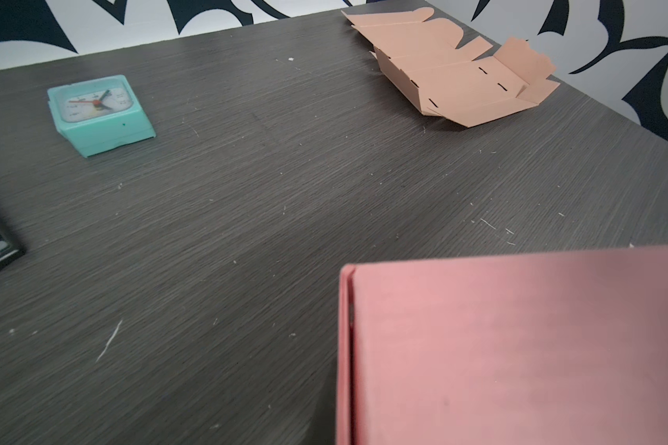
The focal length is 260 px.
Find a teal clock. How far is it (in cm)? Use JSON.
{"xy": [101, 121], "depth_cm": 22.4}
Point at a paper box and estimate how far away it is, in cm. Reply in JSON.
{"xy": [467, 90], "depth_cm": 39.1}
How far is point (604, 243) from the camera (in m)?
0.270
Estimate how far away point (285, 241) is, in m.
0.220
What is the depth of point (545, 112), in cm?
39.3
